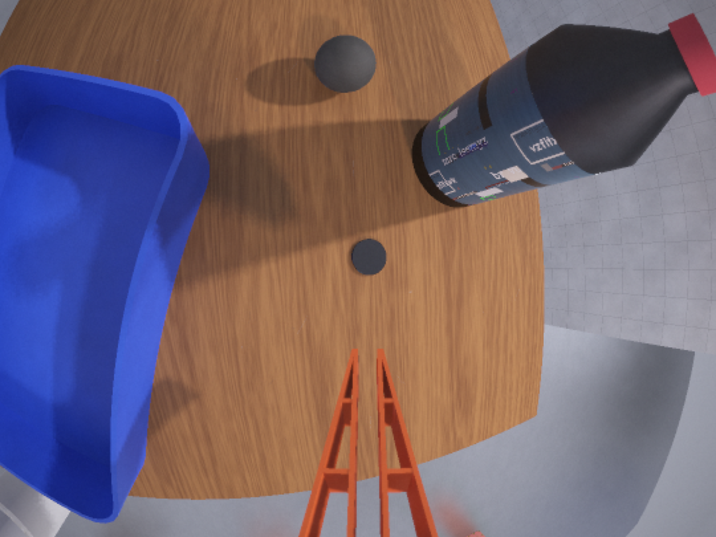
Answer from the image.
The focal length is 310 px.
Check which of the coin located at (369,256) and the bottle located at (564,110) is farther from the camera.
The coin.
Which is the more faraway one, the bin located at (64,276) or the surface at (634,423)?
The surface at (634,423).
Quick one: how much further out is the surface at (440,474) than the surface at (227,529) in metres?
0.221 meters.
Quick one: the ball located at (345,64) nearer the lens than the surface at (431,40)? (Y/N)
Y.
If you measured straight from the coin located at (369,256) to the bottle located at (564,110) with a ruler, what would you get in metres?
0.138 meters.
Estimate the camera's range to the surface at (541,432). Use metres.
1.111 meters.
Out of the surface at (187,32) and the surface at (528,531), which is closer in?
The surface at (187,32).
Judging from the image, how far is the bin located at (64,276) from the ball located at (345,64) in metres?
0.220 meters.
